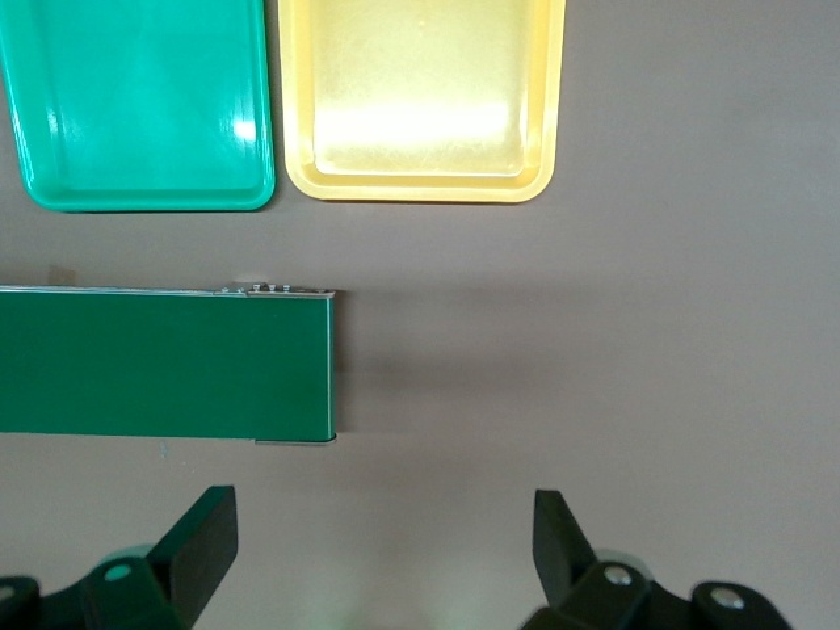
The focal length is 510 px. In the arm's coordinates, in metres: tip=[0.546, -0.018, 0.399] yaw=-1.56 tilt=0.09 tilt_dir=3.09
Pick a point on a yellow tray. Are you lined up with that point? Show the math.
Yellow tray: pixel (418, 99)
Going straight down, the gripper lands at: (411, 298)
Error right in the image ≈ 0.010 m
Error up in the image ≈ 0.204 m
Image right, in the arm's axes = (cos(yaw), sin(yaw)) = (cos(-1.56), sin(-1.56)) = (0.011, -1.000)
Image up, in the arm's axes = (-sin(yaw), cos(yaw)) = (1.000, 0.011)
Move = error right × image right + error up × image up = 0.010 × (0.011, -1.000) + 0.204 × (1.000, 0.011) = (0.204, -0.008) m
Target = tip + move = (0.546, -0.018) + (0.204, -0.008) = (0.750, -0.026) m
Length of the move = √(0.204² + (-0.008)²) = 0.204 m
Lined up (within 0.02 m)? 0.204 ≥ 0.02, so no
